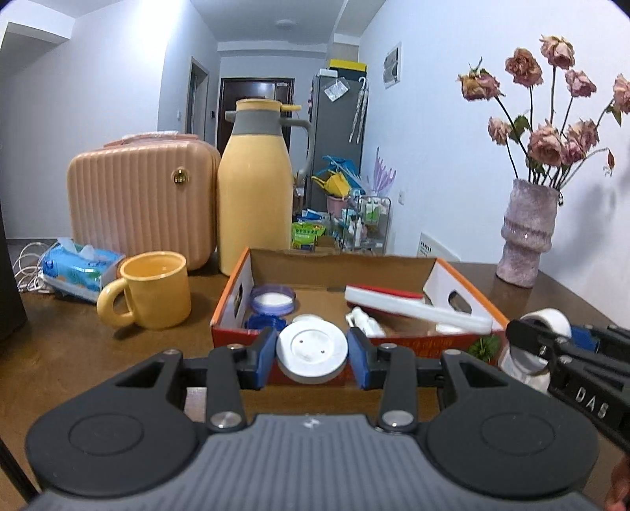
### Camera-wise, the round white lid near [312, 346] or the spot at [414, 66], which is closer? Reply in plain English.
The round white lid near [312, 346] is in front.

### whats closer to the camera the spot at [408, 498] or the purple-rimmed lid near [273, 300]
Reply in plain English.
I'd say the spot at [408, 498].

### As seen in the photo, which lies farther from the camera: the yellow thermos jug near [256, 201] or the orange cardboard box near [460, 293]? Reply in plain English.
The yellow thermos jug is farther.

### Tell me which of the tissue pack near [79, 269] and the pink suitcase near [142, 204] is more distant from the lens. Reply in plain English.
My answer is the pink suitcase.

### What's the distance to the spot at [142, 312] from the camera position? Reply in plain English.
337 mm, roughly.

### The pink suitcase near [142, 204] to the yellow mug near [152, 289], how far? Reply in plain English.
About 202 mm, straight-line.

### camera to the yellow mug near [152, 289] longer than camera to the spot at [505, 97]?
No

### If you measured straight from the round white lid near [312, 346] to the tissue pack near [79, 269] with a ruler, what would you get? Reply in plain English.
I'd say 427 mm.

